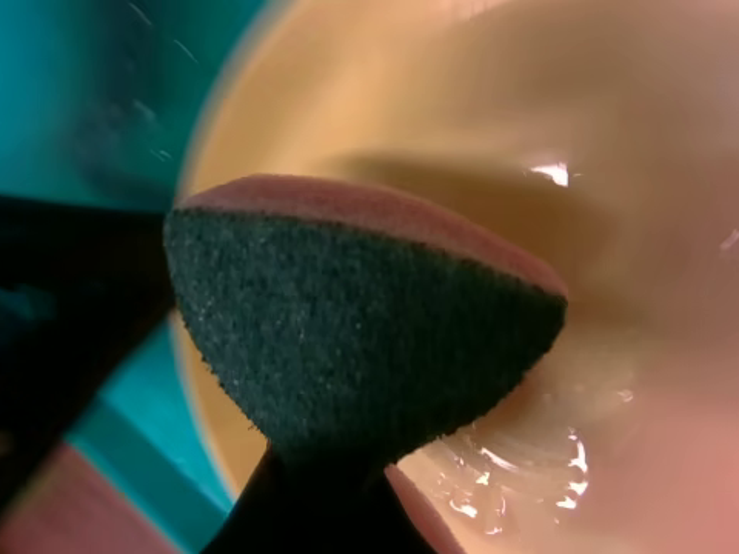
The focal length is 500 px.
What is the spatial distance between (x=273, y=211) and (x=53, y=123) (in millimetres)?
136

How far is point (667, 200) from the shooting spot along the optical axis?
100 mm

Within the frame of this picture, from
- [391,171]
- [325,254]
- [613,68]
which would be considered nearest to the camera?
[325,254]

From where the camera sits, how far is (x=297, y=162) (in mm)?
127

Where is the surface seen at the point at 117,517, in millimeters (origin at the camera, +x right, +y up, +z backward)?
(-110, -106, -208)

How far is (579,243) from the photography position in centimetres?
10.8

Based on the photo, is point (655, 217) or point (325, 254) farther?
point (655, 217)

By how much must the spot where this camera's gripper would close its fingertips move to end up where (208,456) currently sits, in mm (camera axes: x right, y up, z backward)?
(-48, -30, -80)

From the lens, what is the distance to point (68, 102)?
0.156m

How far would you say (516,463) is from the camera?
0.413 feet

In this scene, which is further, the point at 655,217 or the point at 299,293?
the point at 655,217

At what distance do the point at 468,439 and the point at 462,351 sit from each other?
6.5 cm

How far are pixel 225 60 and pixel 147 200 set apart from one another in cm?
5.2

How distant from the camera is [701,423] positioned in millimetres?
108

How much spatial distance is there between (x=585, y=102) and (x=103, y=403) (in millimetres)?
194

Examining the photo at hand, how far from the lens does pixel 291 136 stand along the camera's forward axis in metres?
0.126

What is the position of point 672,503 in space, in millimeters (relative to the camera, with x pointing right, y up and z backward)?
(64, -49, -114)

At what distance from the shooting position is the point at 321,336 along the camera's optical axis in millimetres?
70

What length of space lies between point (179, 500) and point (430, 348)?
6.33 inches

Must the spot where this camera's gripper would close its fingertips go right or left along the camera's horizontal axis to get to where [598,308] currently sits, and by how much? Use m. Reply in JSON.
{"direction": "right", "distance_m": 0.058}

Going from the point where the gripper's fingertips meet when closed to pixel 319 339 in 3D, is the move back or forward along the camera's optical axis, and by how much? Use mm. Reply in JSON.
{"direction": "back", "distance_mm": 24}

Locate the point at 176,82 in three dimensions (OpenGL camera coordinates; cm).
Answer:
(-5.5, 5.6, -13.7)

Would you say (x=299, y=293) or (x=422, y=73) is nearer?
(x=299, y=293)

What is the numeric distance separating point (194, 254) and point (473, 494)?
9.8 centimetres

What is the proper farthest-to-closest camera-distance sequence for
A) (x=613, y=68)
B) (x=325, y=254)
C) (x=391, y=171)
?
(x=391, y=171), (x=613, y=68), (x=325, y=254)

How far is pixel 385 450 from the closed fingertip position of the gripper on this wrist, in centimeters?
2.7

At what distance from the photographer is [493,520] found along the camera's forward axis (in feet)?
0.432
